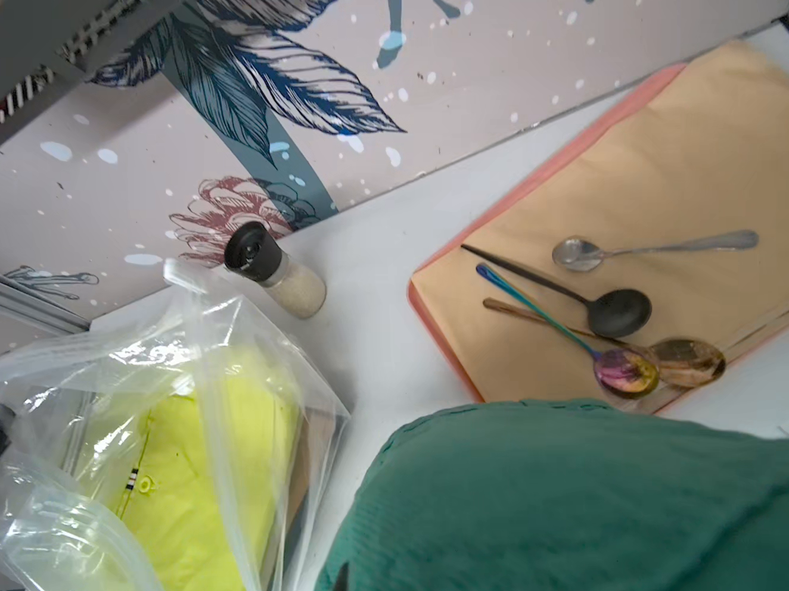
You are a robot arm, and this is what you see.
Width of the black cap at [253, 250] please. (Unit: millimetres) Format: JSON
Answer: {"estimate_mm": 69}
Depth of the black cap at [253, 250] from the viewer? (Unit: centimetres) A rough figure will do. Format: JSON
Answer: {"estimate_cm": 47}
